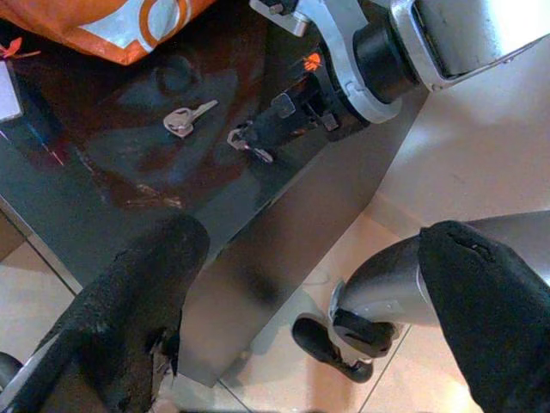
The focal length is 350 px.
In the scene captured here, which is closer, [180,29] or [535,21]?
[535,21]

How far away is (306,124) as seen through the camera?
8.89 inches

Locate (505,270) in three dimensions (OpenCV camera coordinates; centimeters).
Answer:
(4.7, 1.3, 7.2)

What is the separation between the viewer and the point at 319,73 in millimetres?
201

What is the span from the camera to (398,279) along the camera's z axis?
1.119 feet

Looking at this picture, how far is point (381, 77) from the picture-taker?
0.605 ft

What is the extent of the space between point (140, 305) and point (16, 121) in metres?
0.356

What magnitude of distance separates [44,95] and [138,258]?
35.6 centimetres

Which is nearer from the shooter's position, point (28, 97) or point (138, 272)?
point (138, 272)

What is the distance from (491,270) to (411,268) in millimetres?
270

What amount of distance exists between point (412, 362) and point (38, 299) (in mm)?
774

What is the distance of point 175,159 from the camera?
30.8 centimetres

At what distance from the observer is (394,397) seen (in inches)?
26.76

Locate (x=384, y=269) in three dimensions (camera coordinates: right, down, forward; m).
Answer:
(0.111, 0.067, 0.365)

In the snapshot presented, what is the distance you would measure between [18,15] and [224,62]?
0.617 ft

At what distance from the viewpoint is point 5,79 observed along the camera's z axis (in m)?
0.346

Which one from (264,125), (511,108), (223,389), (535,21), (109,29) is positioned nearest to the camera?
(535,21)

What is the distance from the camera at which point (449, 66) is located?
0.160 meters

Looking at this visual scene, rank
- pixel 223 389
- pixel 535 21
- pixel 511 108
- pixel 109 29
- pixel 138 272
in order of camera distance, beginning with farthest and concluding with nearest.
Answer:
pixel 223 389 > pixel 511 108 > pixel 109 29 > pixel 535 21 > pixel 138 272

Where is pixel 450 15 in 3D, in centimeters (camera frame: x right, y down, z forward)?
(7.2, -7.9, 14.5)

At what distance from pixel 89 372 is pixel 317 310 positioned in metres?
0.721

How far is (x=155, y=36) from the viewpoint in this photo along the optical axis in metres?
0.362

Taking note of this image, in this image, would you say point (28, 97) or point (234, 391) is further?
point (234, 391)
